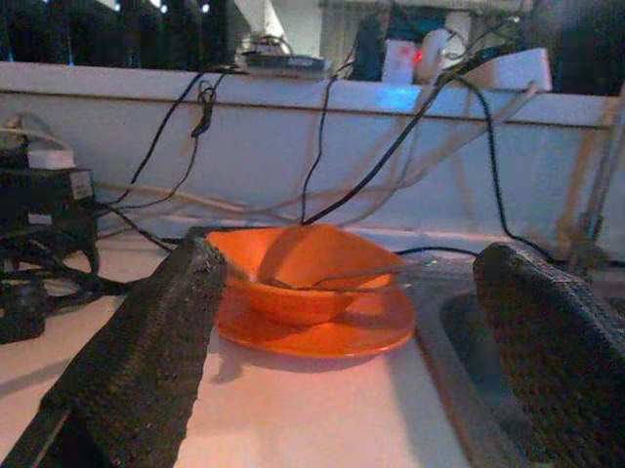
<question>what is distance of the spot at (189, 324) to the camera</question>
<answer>It's roughly 8 centimeters from the lens.</answer>
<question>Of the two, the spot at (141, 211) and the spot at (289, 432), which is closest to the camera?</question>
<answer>The spot at (289, 432) sits closer.</answer>
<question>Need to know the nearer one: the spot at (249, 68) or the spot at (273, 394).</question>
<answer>Looks like the spot at (273, 394).</answer>
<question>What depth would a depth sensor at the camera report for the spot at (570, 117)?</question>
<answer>It's roughly 50 centimeters from the lens.</answer>
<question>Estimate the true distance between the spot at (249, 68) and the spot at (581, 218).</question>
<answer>It comes to 47 centimeters.</answer>
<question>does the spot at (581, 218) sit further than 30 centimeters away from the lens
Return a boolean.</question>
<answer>true</answer>
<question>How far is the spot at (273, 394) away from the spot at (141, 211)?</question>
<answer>39 centimeters</answer>
